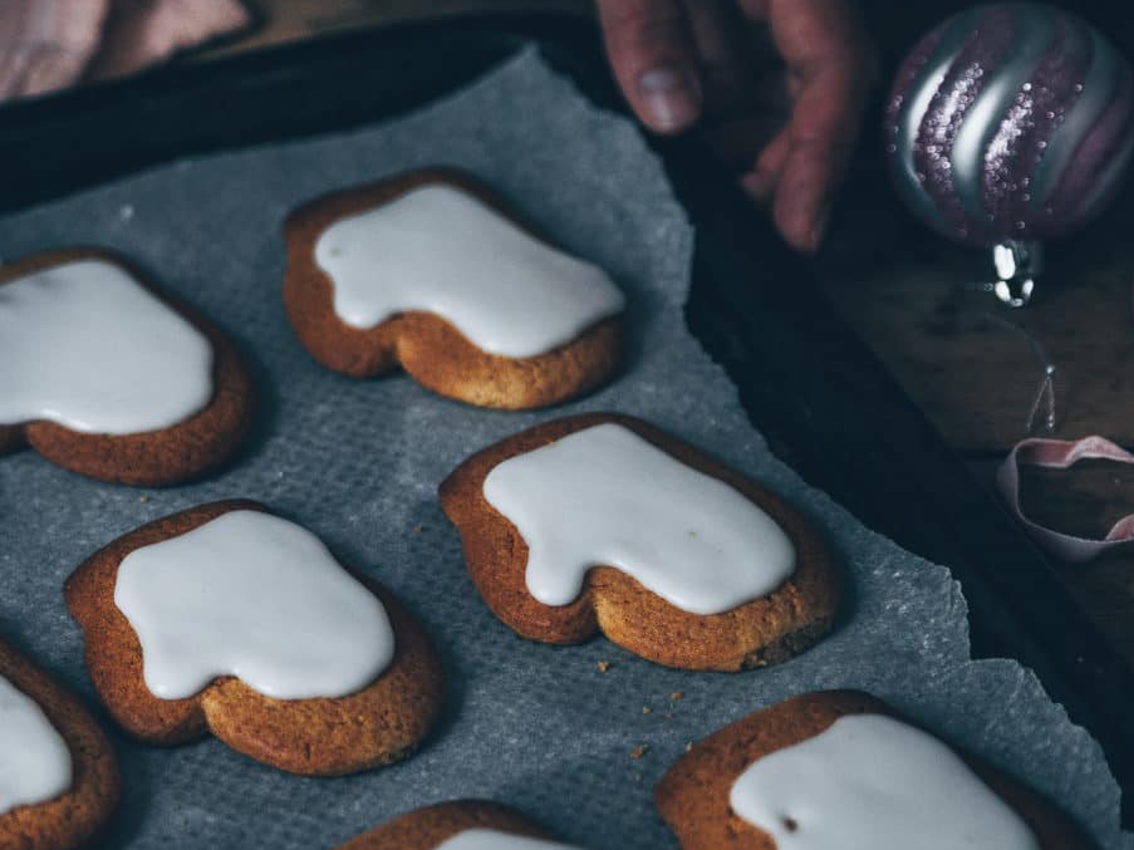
From the look of it, the pink striped bauble is 735 mm from the camera.
The parchment paper @ (249, 812) lies at a distance from the iced cookie @ (879, 848) of about 124 mm.
The range from the camera to the iced cookie @ (879, 848) is 641 mm.
The parchment paper has a depth from the camera of 674 mm.
Side to side, the width of the pink striped bauble is about 58 mm.
